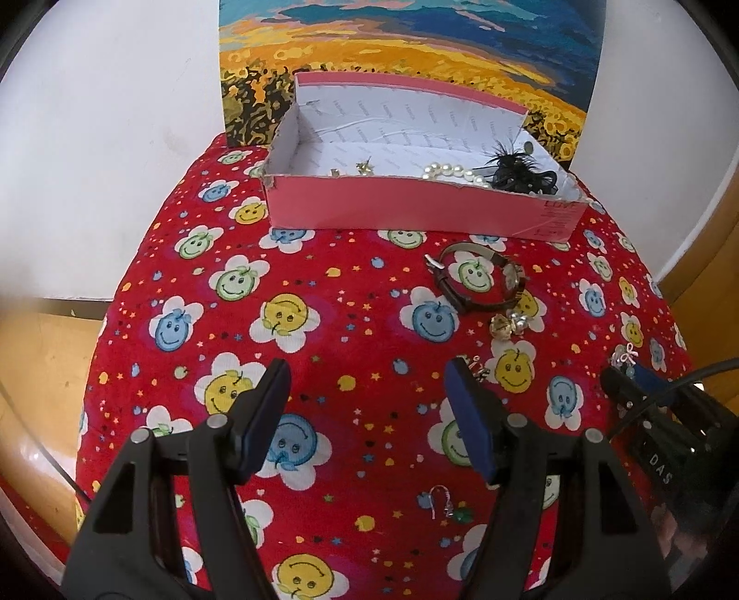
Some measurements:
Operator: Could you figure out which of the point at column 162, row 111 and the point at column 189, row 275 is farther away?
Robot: point at column 162, row 111
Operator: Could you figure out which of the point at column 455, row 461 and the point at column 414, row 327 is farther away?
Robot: point at column 414, row 327
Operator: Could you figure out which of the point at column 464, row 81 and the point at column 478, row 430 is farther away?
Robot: point at column 464, row 81
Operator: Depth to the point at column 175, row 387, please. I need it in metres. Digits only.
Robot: 0.128
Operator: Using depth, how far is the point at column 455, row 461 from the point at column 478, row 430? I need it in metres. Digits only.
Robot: 0.061
